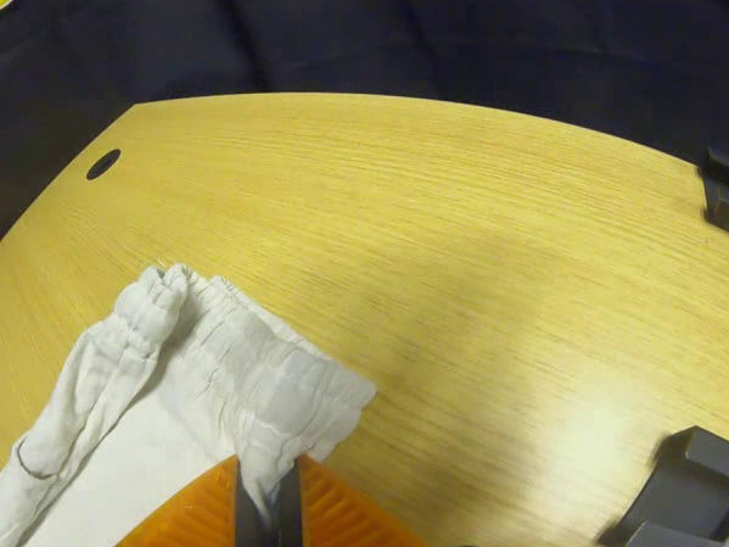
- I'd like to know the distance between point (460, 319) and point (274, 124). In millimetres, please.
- 228 mm
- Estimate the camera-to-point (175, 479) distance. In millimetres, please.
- 130 mm
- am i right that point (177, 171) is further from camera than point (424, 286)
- Yes
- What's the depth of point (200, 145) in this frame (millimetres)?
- 308 mm
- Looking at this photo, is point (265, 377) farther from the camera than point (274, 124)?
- No
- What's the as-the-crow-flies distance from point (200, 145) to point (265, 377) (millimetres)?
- 263 mm
